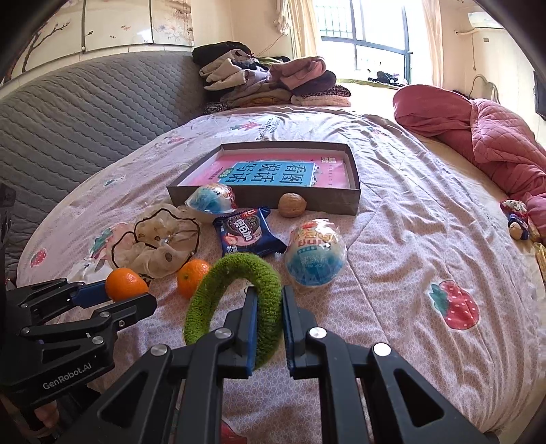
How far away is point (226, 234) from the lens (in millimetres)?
215

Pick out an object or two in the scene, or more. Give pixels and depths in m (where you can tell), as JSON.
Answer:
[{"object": "green ring", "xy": [232, 301]}, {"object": "shallow box", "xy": [355, 191], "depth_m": 0.246}]

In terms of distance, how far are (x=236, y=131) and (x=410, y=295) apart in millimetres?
669

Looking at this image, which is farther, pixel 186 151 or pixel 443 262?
pixel 186 151

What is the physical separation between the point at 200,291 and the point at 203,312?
15 millimetres

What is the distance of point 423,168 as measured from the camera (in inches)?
14.69

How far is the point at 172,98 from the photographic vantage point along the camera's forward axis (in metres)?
0.929

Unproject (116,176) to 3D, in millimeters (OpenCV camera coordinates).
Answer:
(-453, -184, 474)

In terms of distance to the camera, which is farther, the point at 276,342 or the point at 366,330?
the point at 366,330

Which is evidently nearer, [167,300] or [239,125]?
[167,300]

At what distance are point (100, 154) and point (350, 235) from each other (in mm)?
920

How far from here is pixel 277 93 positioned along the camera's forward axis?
1.127 metres

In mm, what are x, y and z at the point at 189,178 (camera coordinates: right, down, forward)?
(-158, -118, 373)

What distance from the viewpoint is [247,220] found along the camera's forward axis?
22.6 centimetres

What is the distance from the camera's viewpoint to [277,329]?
0.097 metres

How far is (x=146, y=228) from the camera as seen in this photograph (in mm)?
205

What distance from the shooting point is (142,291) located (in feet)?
0.451

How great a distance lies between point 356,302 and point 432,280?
0.304 feet
